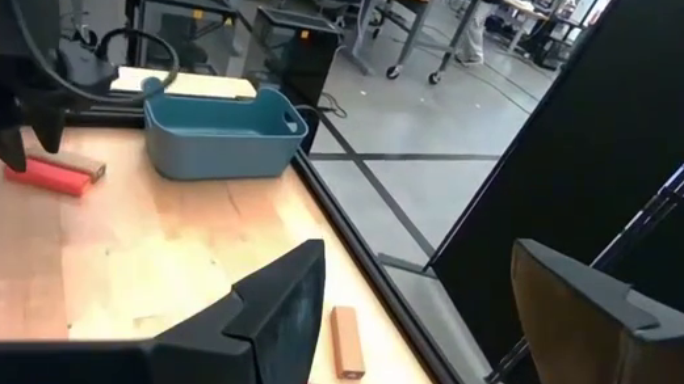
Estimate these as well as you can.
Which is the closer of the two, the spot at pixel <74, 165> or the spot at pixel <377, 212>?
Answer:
the spot at pixel <74, 165>
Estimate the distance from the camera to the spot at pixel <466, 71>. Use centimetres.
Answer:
473.6 centimeters
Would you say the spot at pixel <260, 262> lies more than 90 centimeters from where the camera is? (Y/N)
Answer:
N
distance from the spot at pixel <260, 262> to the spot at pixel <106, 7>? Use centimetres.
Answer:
309.0 centimeters
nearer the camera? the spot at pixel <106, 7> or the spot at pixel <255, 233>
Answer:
the spot at pixel <255, 233>
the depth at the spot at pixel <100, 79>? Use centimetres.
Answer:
37.4 centimeters
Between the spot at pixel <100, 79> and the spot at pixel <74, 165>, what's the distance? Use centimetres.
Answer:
16.4 centimeters
